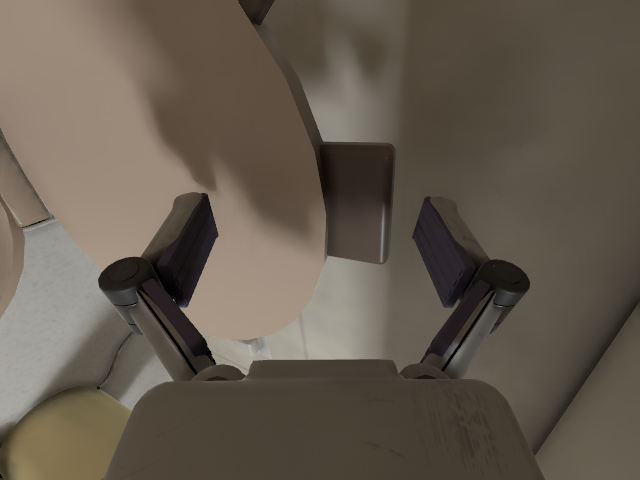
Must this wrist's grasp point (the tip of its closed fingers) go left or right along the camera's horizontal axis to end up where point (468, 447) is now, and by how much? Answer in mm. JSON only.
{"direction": "right", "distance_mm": 26}

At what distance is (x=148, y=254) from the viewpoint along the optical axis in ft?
0.32

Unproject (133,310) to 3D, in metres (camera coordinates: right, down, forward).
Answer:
(-0.057, 0.022, 0.088)

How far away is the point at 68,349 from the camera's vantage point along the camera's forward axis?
0.44 meters

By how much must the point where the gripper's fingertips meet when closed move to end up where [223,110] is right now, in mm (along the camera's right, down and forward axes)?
(-42, -46, -8)

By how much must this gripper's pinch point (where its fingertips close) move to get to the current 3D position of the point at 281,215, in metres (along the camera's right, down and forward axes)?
(-0.018, -0.001, 0.009)

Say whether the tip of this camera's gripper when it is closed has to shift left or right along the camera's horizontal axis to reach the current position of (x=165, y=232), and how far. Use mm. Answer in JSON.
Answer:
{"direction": "left", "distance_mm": 55}

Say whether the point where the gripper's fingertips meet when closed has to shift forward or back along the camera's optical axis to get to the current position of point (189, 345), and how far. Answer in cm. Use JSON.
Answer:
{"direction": "back", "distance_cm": 6.3}

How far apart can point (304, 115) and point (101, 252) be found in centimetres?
22.9

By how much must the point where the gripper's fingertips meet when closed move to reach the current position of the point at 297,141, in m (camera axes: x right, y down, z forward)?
(-0.008, -0.030, -0.015)

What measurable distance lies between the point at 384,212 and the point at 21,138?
0.855 feet

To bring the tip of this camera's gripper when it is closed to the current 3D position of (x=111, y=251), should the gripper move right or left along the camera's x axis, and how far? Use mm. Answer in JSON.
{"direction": "left", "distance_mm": 171}

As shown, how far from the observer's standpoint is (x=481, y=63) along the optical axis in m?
0.18

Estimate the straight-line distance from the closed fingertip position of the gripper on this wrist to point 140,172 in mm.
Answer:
116

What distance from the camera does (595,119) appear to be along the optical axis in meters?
0.17

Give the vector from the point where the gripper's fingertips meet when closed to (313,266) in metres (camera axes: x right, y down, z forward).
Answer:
(-0.002, 0.026, 0.018)

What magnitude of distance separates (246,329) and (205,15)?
0.19m

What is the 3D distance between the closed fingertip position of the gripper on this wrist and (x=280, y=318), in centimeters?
8.8

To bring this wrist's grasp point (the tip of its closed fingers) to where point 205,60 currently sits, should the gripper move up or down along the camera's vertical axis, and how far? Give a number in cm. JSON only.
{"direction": "up", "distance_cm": 6.3}

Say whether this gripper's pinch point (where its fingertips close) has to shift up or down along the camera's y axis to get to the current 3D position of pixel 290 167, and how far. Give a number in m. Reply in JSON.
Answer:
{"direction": "up", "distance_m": 0.021}
